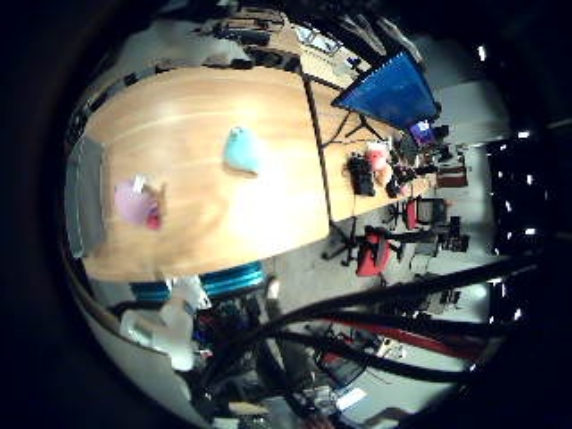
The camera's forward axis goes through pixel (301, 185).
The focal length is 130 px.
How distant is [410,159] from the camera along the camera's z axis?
100.1 centimetres

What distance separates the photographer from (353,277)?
163.0 cm

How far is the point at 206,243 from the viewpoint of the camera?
1.056 feet

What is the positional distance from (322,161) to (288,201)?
0.275 meters

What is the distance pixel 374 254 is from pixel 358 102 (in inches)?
39.70

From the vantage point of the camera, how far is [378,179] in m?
0.771

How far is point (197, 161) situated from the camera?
0.319 metres

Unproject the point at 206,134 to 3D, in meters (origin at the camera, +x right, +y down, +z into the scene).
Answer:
(-0.278, -0.183, 0.330)

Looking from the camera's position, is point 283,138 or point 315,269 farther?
point 315,269

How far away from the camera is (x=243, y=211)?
0.380 metres

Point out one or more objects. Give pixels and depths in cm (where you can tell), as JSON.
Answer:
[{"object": "grey rectangular container", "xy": [86, 193]}, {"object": "blue sloped panel", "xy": [385, 86], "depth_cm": 38.5}, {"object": "light blue toy", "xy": [242, 151], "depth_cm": 30.4}, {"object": "wooden table", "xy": [197, 108], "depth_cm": 31.0}]

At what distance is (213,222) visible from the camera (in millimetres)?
337

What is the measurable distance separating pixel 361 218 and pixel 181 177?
1928mm

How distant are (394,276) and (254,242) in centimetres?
338.5

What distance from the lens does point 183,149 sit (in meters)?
0.297

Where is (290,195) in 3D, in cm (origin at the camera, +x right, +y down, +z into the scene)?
(-2.8, 0.1, 45.3)

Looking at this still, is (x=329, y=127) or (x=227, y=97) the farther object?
(x=329, y=127)

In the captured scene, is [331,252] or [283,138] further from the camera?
[331,252]
